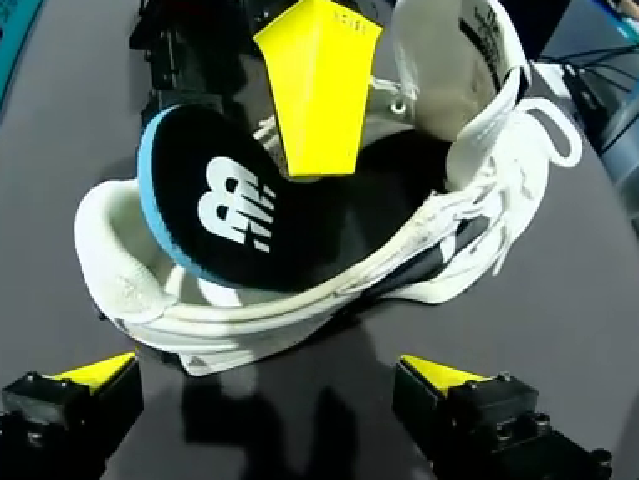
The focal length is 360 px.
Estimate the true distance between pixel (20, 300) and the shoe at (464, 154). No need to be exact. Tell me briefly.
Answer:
~27 cm
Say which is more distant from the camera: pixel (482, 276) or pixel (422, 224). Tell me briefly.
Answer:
That would be pixel (482, 276).
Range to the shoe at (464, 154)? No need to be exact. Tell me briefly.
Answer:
That's 10 cm.
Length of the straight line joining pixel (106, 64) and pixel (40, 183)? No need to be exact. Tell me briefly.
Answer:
Around 14 cm.
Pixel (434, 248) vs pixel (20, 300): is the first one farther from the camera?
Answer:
no
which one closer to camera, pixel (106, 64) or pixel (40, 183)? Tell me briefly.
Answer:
Pixel (40, 183), it seems.
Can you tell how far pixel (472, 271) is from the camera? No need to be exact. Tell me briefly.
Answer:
Roughly 20 cm from the viewpoint.
